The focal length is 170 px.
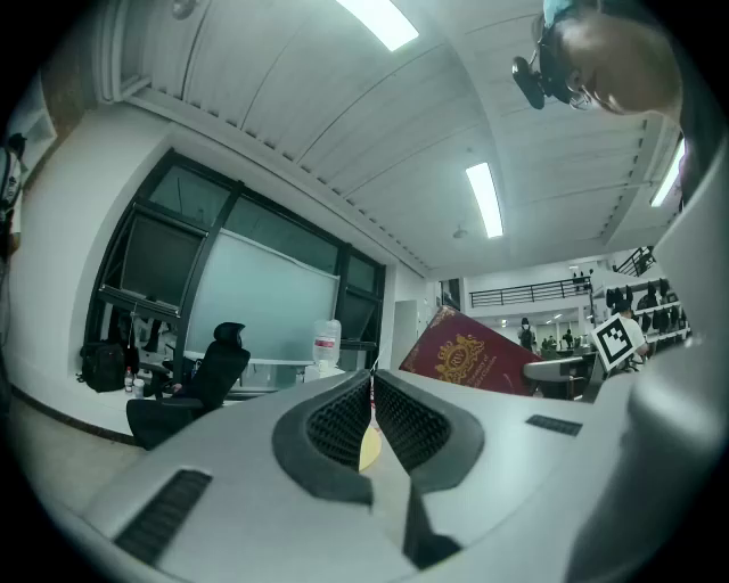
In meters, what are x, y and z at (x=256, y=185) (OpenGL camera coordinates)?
(-1.181, 1.138, -1.516)

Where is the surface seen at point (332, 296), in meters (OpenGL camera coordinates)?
(-0.468, -0.093, -2.345)

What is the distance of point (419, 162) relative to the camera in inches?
57.10

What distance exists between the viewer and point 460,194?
1725 mm

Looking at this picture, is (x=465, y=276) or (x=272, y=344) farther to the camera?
(x=465, y=276)

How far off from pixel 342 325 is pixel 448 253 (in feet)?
7.549

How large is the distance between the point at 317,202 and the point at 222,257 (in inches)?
47.36

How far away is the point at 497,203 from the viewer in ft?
4.376

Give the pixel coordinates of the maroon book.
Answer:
(468,356)

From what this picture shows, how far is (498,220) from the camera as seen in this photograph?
5.054ft

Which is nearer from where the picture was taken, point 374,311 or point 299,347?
point 299,347

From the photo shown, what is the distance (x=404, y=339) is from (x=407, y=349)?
14.1 centimetres

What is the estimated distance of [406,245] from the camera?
2976 millimetres

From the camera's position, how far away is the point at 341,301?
2317 mm

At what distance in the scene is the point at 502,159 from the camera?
115.5cm

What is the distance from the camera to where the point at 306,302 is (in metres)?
2.060

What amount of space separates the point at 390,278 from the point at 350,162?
1.951m

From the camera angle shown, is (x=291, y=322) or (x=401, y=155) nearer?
(x=401, y=155)
